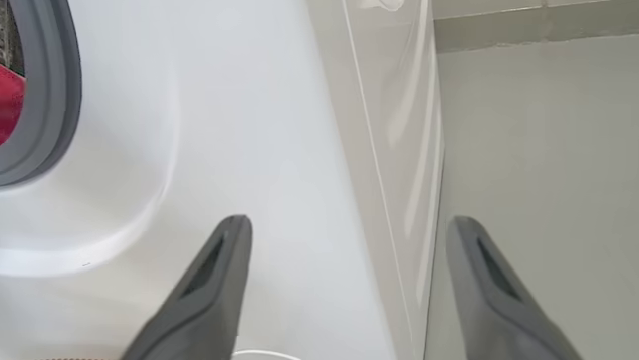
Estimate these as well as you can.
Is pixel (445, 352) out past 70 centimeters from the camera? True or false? False
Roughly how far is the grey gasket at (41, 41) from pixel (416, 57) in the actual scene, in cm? 31.2 centimeters
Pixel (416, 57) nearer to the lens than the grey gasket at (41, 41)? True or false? False
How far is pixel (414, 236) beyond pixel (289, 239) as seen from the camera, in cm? 13.7 centimeters
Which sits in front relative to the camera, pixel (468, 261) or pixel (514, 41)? Pixel (468, 261)
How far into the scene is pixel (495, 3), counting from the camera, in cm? 90.9 centimeters
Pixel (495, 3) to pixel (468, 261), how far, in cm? 94.0 centimeters
